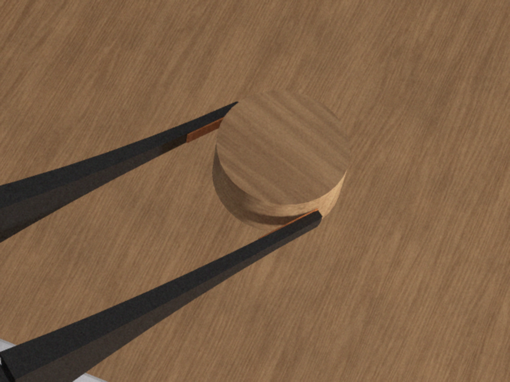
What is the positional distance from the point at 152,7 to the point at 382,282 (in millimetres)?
481

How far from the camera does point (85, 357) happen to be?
18.21 inches

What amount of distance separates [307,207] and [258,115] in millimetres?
39

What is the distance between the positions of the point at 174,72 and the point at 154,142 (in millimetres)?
1249

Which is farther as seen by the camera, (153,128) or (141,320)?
(153,128)

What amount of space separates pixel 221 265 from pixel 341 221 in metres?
1.15

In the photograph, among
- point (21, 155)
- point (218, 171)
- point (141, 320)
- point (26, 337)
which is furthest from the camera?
point (21, 155)

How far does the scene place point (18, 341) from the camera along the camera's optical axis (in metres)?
1.58

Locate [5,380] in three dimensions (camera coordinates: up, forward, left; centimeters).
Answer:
(-6.0, 44.9, 7.9)

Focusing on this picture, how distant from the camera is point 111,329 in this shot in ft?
1.51

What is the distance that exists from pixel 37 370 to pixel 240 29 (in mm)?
1348

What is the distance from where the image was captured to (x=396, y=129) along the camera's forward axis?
1.68 meters

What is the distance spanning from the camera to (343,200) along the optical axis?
1635 mm

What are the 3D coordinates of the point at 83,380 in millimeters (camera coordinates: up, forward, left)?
(-101, 761, 92)

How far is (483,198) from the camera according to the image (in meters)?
1.62

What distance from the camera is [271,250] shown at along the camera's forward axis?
0.49m

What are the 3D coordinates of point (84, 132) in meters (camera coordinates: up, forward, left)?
(0.070, 1.711, 0.205)

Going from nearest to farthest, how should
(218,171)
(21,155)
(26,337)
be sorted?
(218,171), (26,337), (21,155)

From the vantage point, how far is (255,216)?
0.50 m

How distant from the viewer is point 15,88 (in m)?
1.75

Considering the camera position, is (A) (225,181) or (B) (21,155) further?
(B) (21,155)

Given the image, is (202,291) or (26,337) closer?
(202,291)

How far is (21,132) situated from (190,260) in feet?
0.91
